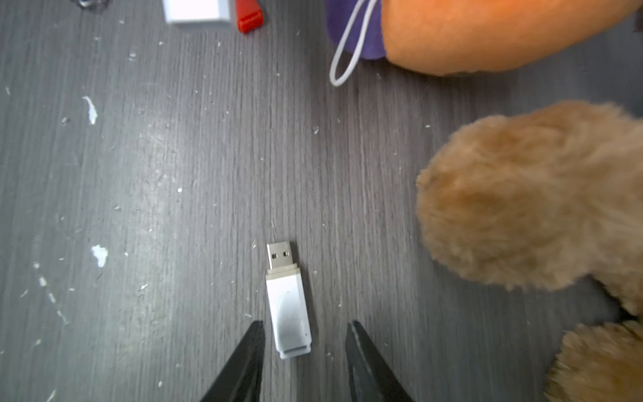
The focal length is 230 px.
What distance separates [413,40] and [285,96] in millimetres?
72

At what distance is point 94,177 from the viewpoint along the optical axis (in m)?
0.122

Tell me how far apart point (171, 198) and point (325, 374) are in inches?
4.71

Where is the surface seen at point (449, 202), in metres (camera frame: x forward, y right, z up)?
(0.075, 0.047, 0.000)

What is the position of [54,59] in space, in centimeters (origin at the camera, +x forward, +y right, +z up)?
(12.9, -14.7, 7.7)

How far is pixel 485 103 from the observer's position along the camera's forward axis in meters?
0.146

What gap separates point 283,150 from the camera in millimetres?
131

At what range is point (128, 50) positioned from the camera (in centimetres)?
13.3

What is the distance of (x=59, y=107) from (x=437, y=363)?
0.247 m

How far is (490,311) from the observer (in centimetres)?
12.9

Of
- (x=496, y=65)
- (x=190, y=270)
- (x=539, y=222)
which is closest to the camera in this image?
(x=539, y=222)

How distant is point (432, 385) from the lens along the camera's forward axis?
121mm

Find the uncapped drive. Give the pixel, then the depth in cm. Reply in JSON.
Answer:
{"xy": [283, 299], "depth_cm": 11.3}

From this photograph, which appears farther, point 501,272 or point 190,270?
point 190,270

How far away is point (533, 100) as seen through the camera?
0.149m

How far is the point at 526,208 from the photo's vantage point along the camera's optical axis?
64mm

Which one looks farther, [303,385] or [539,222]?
[303,385]

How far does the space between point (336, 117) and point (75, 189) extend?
0.149m
